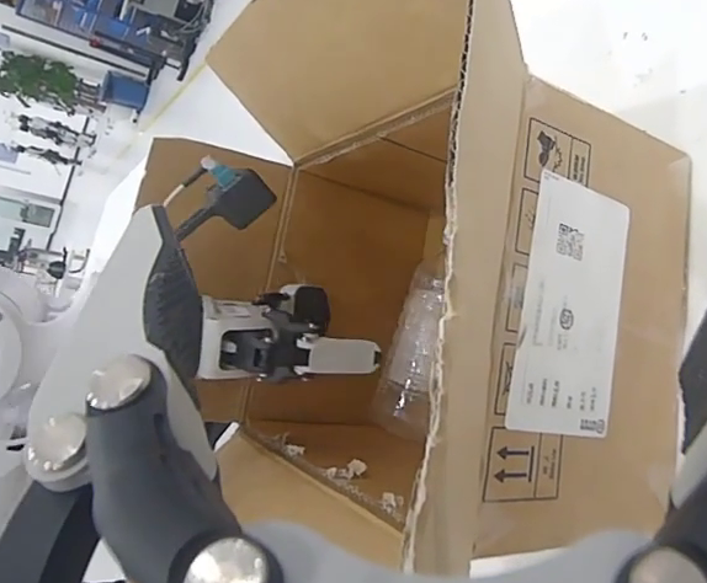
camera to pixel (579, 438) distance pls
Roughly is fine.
From where the picture was taken, pixel (579, 438) is about 27 cm away.
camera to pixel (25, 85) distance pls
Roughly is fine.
From where the picture was taken, pixel (25, 85) is about 667 cm away.
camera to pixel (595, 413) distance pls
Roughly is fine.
From where the picture was taken, pixel (595, 413) is about 28 cm away.
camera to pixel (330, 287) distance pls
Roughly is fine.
From where the picture was taken, pixel (330, 287) is about 55 cm away.
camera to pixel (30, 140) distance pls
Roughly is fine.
From where the picture was taken, pixel (30, 140) is about 715 cm away.
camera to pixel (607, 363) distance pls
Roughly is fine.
From where the picture was taken, pixel (607, 363) is about 29 cm away.
